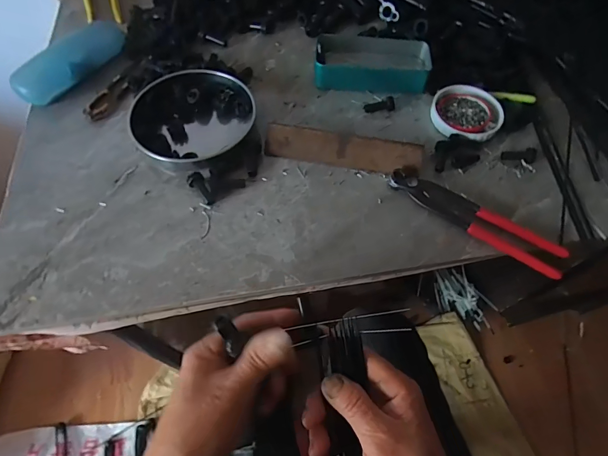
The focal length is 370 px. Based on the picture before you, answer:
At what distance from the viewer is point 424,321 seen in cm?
112.6

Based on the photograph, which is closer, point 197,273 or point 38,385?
point 197,273

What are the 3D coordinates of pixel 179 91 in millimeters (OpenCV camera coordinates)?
(-155, -172, 477)

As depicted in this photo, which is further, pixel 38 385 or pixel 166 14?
pixel 38 385

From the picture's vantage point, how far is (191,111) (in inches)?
19.14

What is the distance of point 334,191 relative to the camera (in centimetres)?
41.3

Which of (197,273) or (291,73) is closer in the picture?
(197,273)

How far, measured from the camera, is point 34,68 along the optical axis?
0.488 meters

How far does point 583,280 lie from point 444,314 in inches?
17.76

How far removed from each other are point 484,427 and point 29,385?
1261 millimetres

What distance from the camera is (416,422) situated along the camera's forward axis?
0.249 meters

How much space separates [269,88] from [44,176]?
0.925ft

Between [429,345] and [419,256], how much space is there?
2.726 feet

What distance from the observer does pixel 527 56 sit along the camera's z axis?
0.508m

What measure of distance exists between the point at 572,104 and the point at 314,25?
0.379 metres

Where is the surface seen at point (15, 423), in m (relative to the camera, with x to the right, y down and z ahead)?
(-0.761, 0.521, 1.045)

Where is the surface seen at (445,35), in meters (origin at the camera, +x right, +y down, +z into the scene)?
(0.212, -0.287, 0.532)

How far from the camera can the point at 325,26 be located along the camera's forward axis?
0.561 m

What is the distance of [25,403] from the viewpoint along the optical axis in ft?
3.477

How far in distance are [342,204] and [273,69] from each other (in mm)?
245

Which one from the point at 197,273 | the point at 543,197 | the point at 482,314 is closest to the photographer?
the point at 197,273

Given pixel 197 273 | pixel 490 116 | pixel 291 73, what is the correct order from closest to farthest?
pixel 197 273 → pixel 490 116 → pixel 291 73

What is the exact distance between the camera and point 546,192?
1.363 feet
